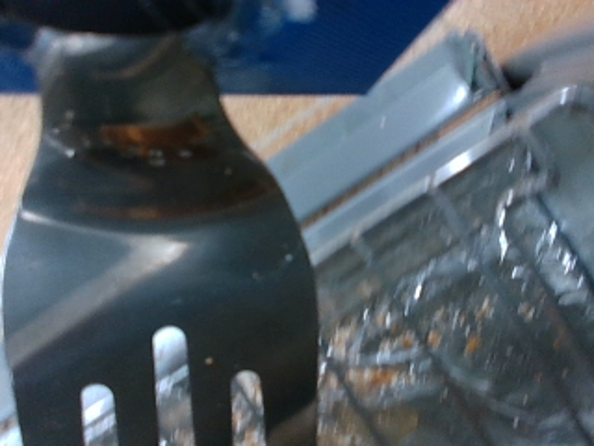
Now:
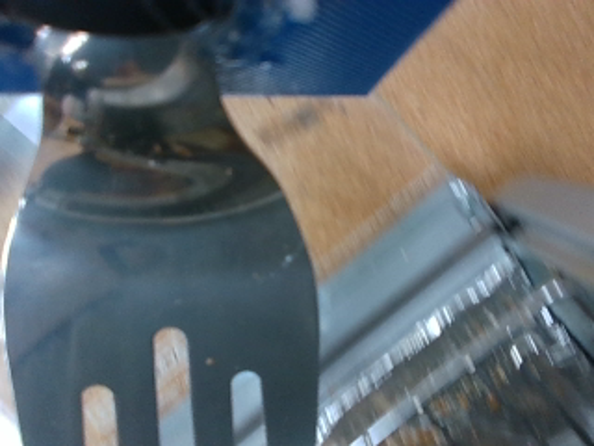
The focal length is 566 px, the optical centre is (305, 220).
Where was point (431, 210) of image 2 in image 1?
[422, 75]
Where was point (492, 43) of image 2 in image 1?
out of view
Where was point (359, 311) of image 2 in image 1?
[313, 186]
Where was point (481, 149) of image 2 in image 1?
hidden
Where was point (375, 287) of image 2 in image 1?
[339, 159]
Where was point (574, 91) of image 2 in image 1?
out of view
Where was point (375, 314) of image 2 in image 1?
[333, 192]
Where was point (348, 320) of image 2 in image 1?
[298, 196]
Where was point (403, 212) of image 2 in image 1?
[388, 76]
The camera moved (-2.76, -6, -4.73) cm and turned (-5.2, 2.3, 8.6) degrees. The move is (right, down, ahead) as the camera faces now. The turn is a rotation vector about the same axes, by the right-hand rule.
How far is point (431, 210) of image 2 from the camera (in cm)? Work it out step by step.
Same point in image 1: (422, 75)
Lens distortion: small
Without the rotation = (422, 75) rotated by (5.2, -2.3, -8.6) degrees = (374, 5)
Parallax in y = 5 - 210 = -205 px
Pixels from centre = 5 - 220 = -215 px
Depth = (focal length * move down - pixels from centre * move ahead) / parallax = (566 * (-6) - (-215) * (-4.73)) / (-205) = (-3396 - 1016.95) / (-205) = -4412.95 / (-205) = 21.5 cm
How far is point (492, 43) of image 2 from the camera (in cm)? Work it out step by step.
Same point in image 1: out of view, so can't triangulate
Depth by eye ~ 27.6 cm
